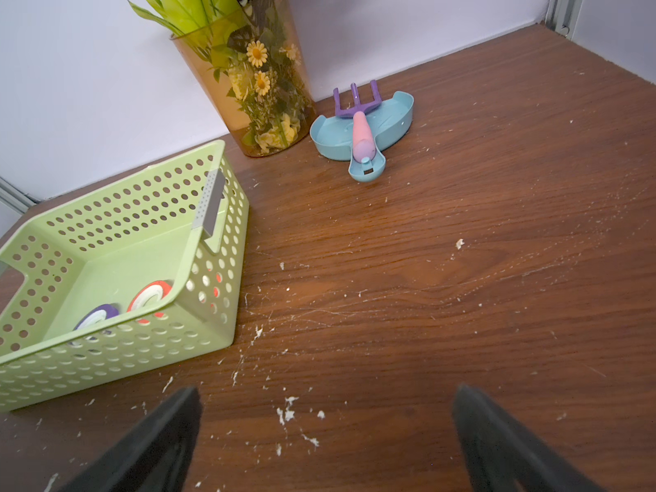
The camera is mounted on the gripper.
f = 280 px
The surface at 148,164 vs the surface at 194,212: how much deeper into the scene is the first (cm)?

22.5cm

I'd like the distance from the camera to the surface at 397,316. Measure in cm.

21.9cm

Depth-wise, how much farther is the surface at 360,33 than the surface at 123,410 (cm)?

23.5cm

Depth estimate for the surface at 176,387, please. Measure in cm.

23.4cm

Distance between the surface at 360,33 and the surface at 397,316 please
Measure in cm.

45.9cm

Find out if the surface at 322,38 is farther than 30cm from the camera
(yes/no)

yes

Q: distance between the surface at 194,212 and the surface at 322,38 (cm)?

35.0cm

